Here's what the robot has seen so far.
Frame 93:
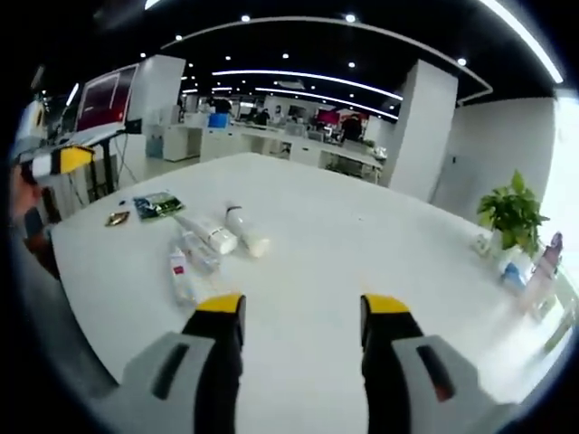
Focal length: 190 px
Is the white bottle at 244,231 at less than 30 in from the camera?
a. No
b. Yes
b
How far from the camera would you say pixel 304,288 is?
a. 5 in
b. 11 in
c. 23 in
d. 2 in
b
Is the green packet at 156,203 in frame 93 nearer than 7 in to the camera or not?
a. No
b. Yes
a
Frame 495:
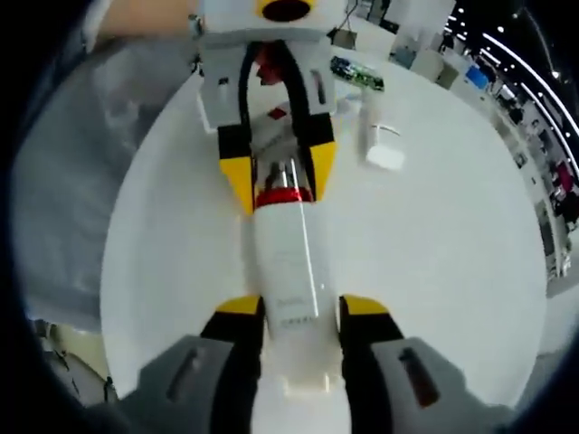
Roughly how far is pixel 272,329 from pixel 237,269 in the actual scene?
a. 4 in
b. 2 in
b
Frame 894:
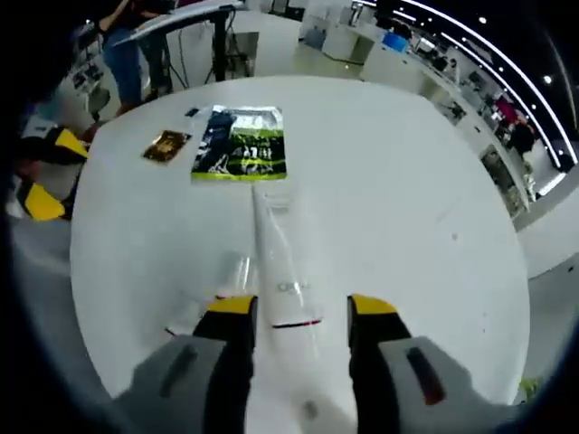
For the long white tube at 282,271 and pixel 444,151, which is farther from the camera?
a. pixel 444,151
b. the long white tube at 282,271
a
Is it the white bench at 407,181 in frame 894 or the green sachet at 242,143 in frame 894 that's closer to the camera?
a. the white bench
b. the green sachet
b
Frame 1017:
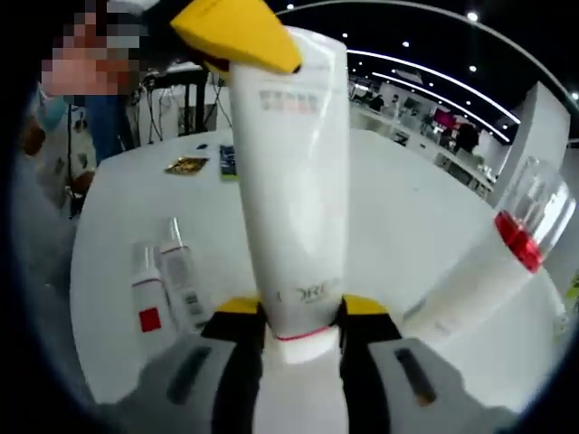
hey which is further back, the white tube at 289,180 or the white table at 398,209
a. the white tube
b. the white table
b
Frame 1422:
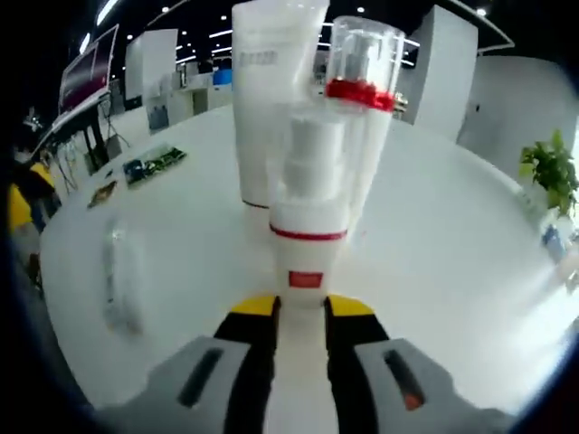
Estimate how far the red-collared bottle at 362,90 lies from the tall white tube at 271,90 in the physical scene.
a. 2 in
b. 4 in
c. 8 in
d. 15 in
a
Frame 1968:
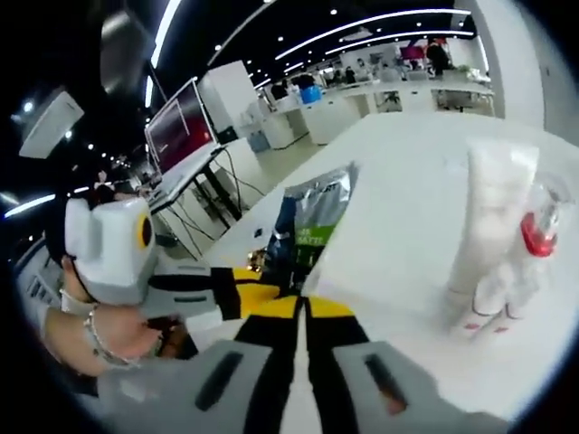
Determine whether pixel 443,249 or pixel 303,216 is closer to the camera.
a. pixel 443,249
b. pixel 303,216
b
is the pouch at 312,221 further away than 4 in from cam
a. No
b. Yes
b
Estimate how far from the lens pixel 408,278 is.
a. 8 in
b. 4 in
a
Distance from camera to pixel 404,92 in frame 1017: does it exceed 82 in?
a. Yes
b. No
a
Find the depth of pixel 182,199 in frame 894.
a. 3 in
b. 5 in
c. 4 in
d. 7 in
d
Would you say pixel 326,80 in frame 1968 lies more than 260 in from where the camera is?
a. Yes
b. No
b
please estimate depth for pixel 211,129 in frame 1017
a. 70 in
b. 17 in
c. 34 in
a
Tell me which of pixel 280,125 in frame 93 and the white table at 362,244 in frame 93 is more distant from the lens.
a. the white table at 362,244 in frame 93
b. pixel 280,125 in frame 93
b
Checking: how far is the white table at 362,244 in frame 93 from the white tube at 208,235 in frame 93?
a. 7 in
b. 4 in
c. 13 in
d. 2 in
c
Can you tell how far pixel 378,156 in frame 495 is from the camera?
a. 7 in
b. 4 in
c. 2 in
a
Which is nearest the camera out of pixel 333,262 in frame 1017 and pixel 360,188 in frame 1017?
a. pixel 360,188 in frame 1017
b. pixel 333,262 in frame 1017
b
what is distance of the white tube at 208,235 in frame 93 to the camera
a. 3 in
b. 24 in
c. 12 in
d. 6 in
c
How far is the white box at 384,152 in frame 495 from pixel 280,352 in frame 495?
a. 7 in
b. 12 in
a
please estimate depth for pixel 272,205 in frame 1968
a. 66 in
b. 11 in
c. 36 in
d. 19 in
d
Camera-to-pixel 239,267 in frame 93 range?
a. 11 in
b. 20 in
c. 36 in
a
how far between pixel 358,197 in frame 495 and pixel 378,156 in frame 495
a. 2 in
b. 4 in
a
